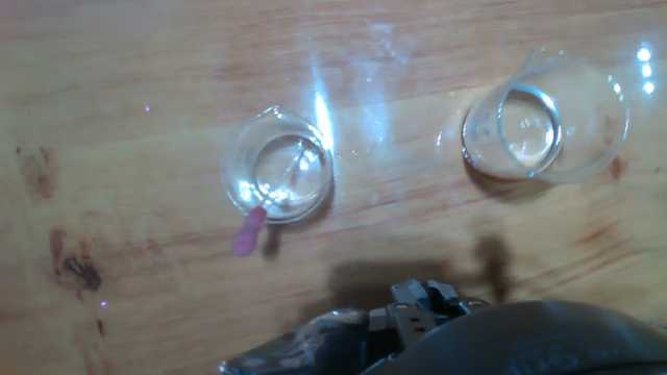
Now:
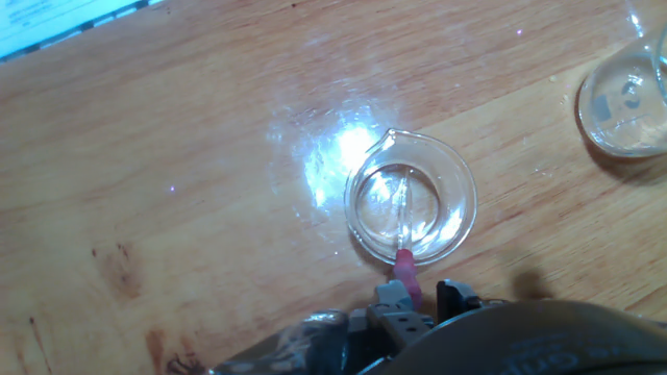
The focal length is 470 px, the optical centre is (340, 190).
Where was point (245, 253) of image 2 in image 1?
[150, 182]
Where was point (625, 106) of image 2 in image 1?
[483, 132]
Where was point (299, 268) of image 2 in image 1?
[195, 205]
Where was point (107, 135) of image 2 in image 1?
[50, 49]
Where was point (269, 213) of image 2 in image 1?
[179, 152]
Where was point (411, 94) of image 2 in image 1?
[327, 77]
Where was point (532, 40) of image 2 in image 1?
[443, 54]
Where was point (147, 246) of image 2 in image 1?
[65, 156]
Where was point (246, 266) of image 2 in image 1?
[149, 193]
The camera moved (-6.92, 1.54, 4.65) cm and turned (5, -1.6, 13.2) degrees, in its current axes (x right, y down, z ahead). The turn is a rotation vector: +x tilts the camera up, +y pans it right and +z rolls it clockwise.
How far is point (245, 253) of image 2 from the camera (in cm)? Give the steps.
In image 1: (150, 182)
Lens distortion: small
Without the rotation = (150, 182) rotated by (-5, 1.6, -13.2) degrees = (172, 265)
Shift in x = 172 - 245 = -73 px
Pixels from centre = 172 - 340 = -168 px
Depth = (focal length * move right - pixels from centre * move ahead) / shift = (470 * (-6.92) - (-168) * 4.65) / (-73) = (-3252.4 - (-781.2)) / (-73) = -2471.2 / (-73) = 33.9 cm
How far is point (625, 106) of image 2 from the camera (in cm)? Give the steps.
In image 1: (483, 132)
Lens distortion: small
Without the rotation = (483, 132) rotated by (-5, 1.6, -13.2) degrees = (483, 140)
Shift in x = 483 - 625 = -142 px
Pixels from centre = 483 - 340 = 143 px
Depth = (focal length * move right - pixels from centre * move ahead) / shift = (470 * (-6.92) - 143 * 4.65) / (-142) = (-3252.4 - 664.95) / (-142) = -3917.35 / (-142) = 27.6 cm
